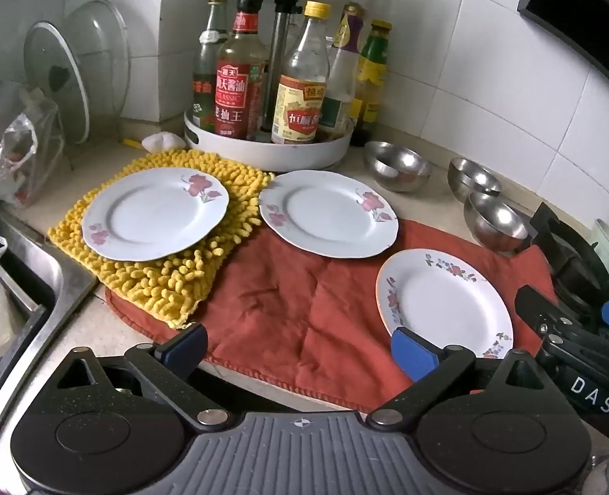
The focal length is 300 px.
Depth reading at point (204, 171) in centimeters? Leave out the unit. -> 37.4
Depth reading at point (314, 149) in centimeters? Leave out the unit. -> 40.5
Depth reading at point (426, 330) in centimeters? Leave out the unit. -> 25.9
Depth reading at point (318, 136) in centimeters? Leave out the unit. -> 43.7
